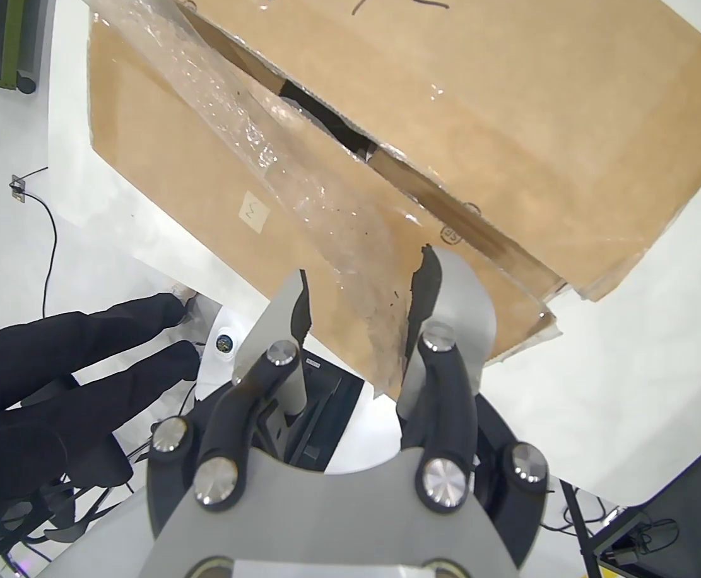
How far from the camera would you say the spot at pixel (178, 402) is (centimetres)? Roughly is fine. 123 centimetres
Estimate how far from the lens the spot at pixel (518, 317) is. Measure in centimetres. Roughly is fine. 14 centimetres
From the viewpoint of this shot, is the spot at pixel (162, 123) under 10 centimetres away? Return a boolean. False
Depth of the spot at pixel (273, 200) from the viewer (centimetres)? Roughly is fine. 16 centimetres
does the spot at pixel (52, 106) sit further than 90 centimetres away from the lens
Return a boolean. False
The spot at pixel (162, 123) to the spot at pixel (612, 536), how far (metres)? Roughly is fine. 0.96 metres
